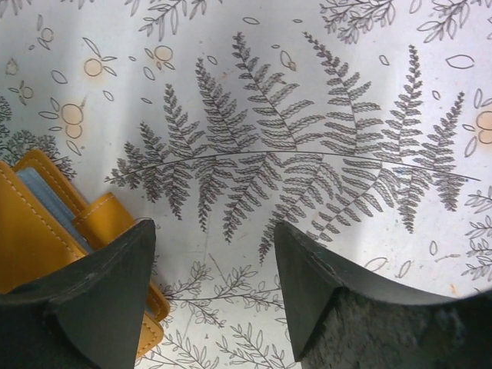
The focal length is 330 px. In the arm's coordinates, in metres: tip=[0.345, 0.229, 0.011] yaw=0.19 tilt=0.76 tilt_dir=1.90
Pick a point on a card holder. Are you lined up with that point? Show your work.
Card holder: pixel (1, 238)
Spot straight below the gripper: (216, 225)
Offset right in the picture ≈ -0.086 m
Offset up in the picture ≈ 0.000 m
Picture right, in the arm's axes = (cos(yaw), sin(yaw)) = (cos(0.19), sin(0.19)) = (0.982, 0.189)
Picture up, in the arm's axes = (-sin(yaw), cos(yaw)) = (-0.189, 0.982)
Move = offset right × picture right + offset up × picture up = -0.086 × (0.982, 0.189) + 0.000 × (-0.189, 0.982) = (-0.084, -0.016) m
Goal = tip + move = (0.345, 0.229) + (-0.084, -0.016) = (0.261, 0.213) m
Length of the move = √((-0.084)² + (-0.016)²) = 0.086 m
Lined up (within 0.02 m)? 0.086 ≥ 0.02, so no
